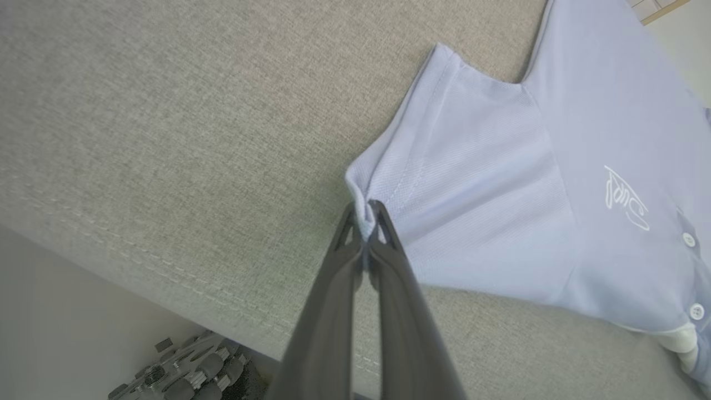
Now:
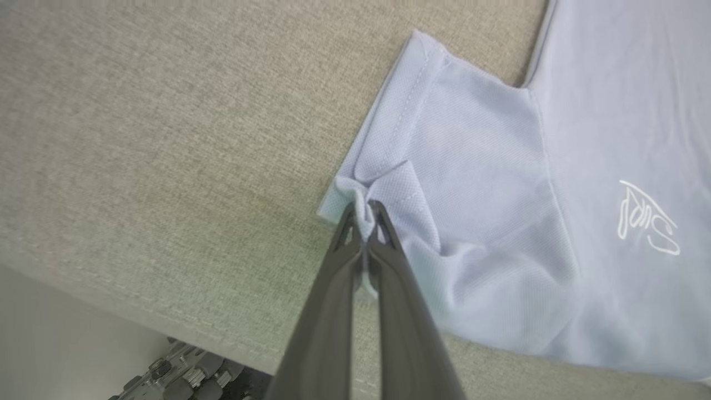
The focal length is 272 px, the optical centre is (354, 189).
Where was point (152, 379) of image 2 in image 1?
[144, 384]
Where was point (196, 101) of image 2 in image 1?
[263, 116]
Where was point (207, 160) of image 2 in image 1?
[268, 163]
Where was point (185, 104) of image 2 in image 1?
[254, 118]
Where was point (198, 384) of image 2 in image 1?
[198, 386]
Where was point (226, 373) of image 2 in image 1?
[226, 377]
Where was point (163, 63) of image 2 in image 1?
[239, 83]
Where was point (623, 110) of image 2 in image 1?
[591, 146]
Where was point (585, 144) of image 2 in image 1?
[561, 170]
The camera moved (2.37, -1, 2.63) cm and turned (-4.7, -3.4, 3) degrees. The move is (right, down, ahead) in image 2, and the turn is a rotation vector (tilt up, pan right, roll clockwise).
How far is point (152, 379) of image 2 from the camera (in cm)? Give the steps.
Same point in image 1: (144, 384)
Lens distortion: too large to triangulate
Depth ≈ 30.4 cm
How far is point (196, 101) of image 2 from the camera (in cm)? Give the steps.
Same point in image 1: (263, 116)
Lens distortion: small
Corrected for the turn = (263, 116) rotated by (4.7, 3.4, -3) degrees = (274, 98)
Disparity in x = 274 - 196 = 78 px
Pixels from centre = 274 - 354 = -80 px
Depth = (focal length × move right - pixels from centre × move ahead) / disparity = (272 × 2.37 - (-80) × 2.63) / 78 = (644.64 - (-210.4)) / 78 = 855.04 / 78 = 11.0 cm
